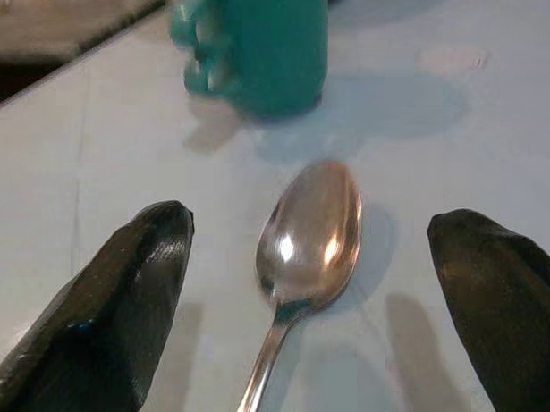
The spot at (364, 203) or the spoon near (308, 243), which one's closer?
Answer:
The spoon near (308, 243).
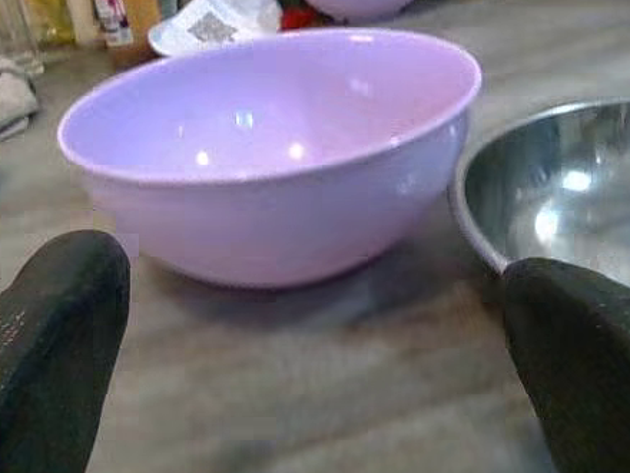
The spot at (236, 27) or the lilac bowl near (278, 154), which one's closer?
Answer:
The lilac bowl near (278, 154).
